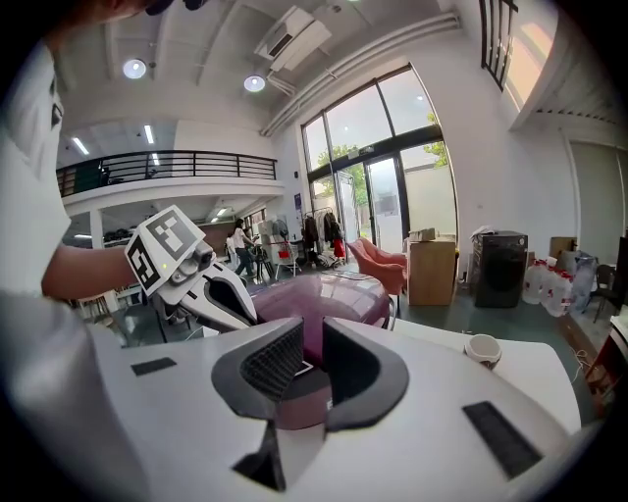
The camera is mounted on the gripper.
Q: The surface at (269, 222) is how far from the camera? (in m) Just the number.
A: 5.052
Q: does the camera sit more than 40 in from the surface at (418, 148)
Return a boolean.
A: True
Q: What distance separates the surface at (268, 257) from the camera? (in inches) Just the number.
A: 157.2
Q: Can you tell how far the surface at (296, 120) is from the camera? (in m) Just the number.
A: 3.754
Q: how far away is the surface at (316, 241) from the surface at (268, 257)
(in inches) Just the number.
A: 56.5
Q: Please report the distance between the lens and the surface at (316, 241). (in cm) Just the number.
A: 431.1
